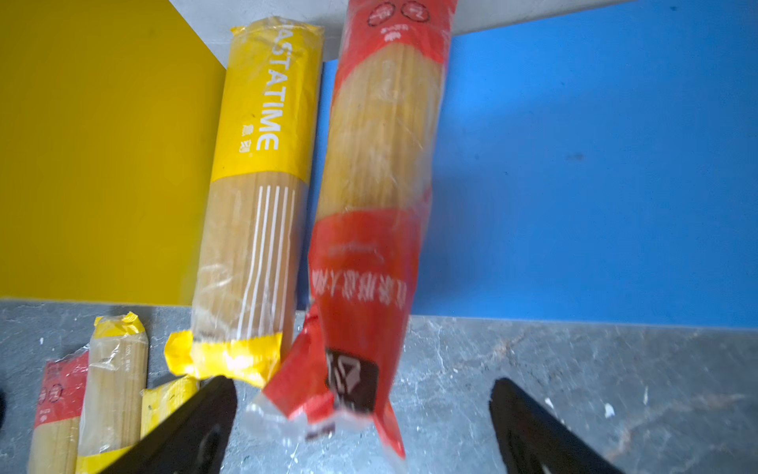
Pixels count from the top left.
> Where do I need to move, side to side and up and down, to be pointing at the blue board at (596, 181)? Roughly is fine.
right: 141 mm / up: 44 mm
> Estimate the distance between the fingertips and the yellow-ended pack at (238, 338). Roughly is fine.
around 88 mm
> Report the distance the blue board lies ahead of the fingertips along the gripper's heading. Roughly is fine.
around 92 mm
